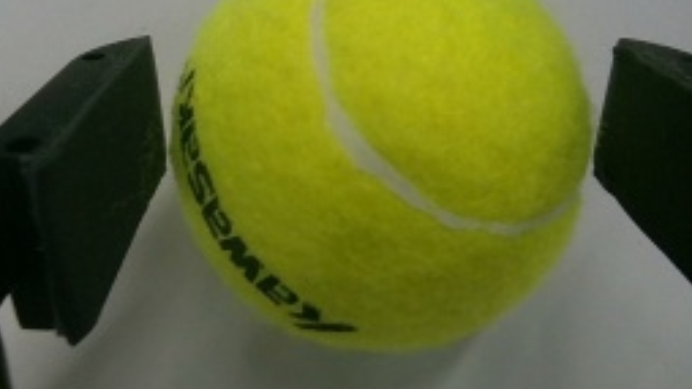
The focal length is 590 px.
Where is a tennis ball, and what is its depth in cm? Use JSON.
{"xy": [380, 131], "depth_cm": 7.0}
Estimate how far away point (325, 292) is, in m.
0.076
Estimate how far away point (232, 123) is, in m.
0.076
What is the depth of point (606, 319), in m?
0.131
